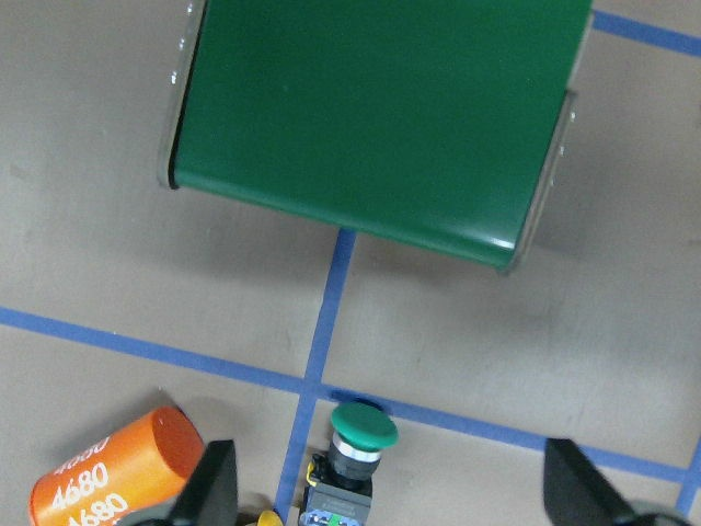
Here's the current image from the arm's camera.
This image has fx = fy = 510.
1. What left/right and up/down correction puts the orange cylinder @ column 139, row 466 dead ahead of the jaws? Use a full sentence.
The planar move that aligns the end effector with the orange cylinder @ column 139, row 466 is 121 mm left and 54 mm down.
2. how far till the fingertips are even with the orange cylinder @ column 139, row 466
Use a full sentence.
To be level with the orange cylinder @ column 139, row 466, the gripper must still advance 91 mm.
